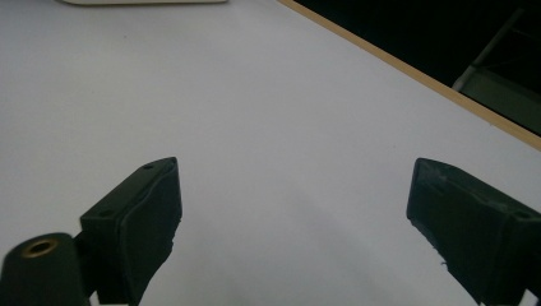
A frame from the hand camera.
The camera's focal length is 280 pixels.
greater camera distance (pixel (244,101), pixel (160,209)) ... pixel (244,101)
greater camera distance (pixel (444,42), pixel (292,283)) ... pixel (444,42)
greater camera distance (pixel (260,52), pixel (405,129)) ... pixel (260,52)
